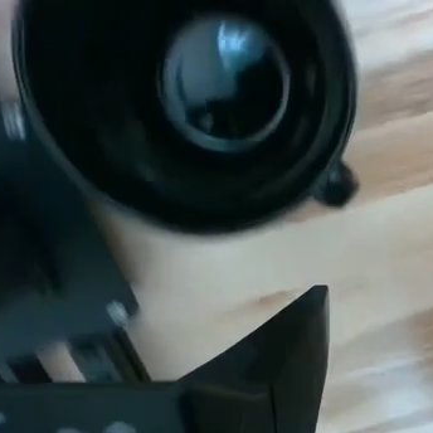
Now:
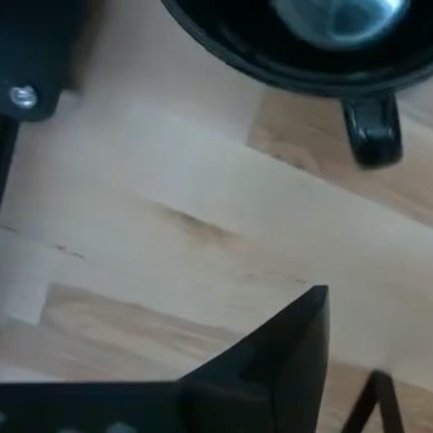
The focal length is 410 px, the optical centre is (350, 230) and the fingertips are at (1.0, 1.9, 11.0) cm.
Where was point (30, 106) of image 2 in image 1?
[123, 311]
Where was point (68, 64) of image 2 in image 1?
[122, 273]
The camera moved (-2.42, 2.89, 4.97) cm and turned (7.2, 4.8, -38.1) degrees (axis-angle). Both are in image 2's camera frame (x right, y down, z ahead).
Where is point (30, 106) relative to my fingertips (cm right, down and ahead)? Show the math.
Match in image 1: (123, 311)
Lens distortion: small
With the camera's turn undone = (123, 311) rotated by (-7.2, -4.8, 38.1) degrees = (57, 187)
Parallax in y = 187 - 106 = 81 px
Pixels from centre = 187 - 230 = -43 px
Depth = (focal length · move down - pixels from centre · move ahead) / parallax = (410 · 2.89 - (-43) · 4.97) / 81 = (1184.9 - (-213.71)) / 81 = 1398.61 / 81 = 17.3 cm
Right of the camera ≈ -13.7 cm
Down from the camera ≈ -5.3 cm
From the fingertips = (right, down, depth) - fingertips = (-13.7, -5.3, 17.3) - (1.0, 1.9, 11.0) = (-14.7, -7.2, 6.3) cm
Between the fingers? no
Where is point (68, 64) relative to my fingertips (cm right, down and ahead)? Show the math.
Match in image 1: (122, 273)
Lens distortion: small
With the camera's turn undone = (122, 273) rotated by (-7.2, -4.8, 38.1) degrees = (84, 155)
Parallax in y = 155 - 64 = 91 px
Pixels from centre = 155 - 230 = -75 px
Depth = (focal length · move down - pixels from centre · move ahead) / parallax = (410 · 2.89 - (-75) · 4.97) / 91 = (1184.9 - (-372.75)) / 91 = 1557.65 / 91 = 17.1 cm
Right of the camera ≈ -12.0 cm
Down from the camera ≈ -7.0 cm
From the fingertips = (right, down, depth) - fingertips = (-12.0, -7.0, 17.1) - (1.0, 1.9, 11.0) = (-13.0, -8.9, 6.1) cm
Between the fingers? no
